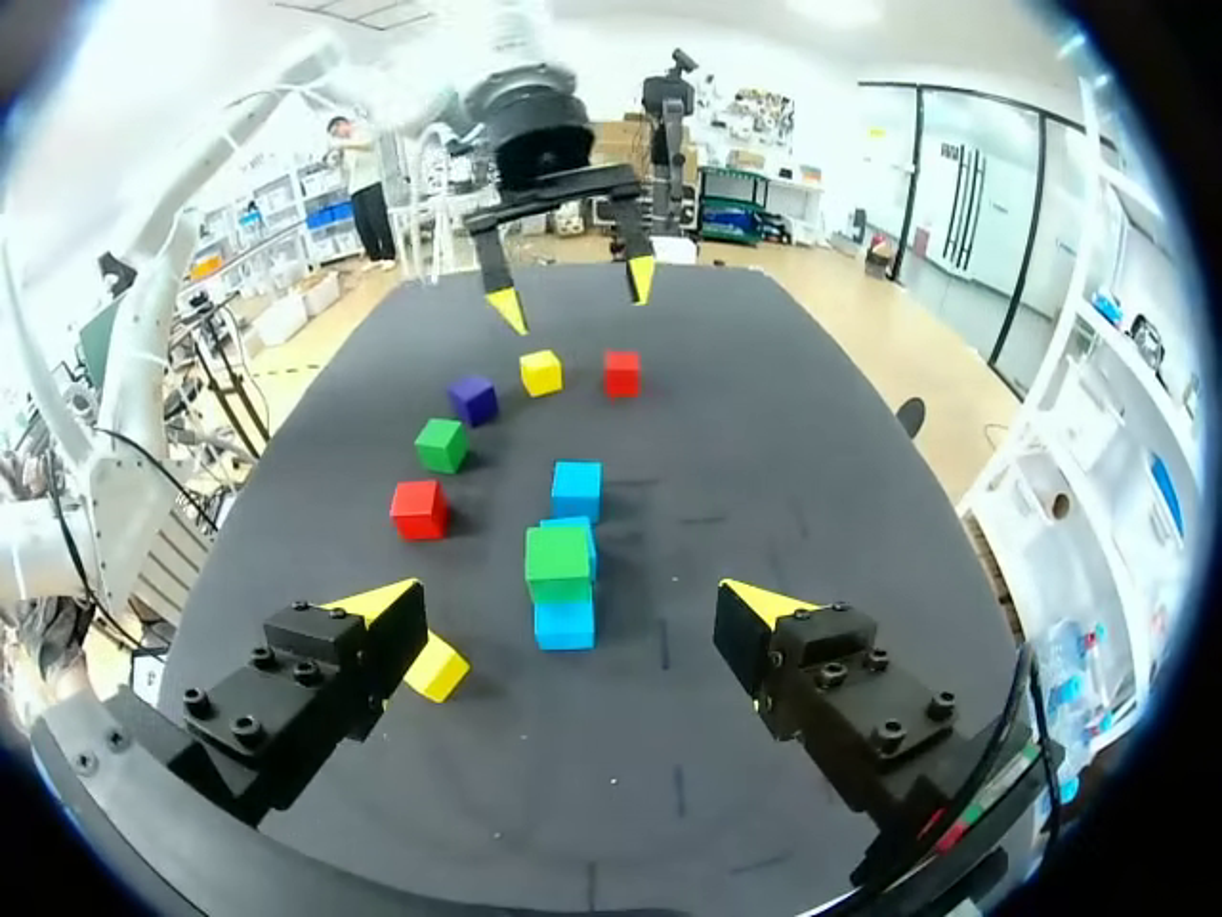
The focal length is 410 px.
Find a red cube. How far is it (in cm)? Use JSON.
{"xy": [417, 507], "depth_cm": 24.5}
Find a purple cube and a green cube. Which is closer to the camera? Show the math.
Purple cube: at (472, 396), depth ≈ 32.9 cm
Green cube: at (558, 553), depth ≈ 18.8 cm
Depths: 18.8 < 32.9
Closer: green cube
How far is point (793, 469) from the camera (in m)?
0.303
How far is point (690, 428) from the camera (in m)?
0.340
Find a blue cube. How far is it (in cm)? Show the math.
Location: (579, 478)
Edges: (552, 490), (600, 493)
Span in pixels = √((600 - 552)² + (493 - 490)²) = 48 px
True span ≈ 3.0 cm
Distance from the camera = focal length × true span / span in pixels = 410 × 3.0 / 48 = 25.6 cm
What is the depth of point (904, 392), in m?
1.688
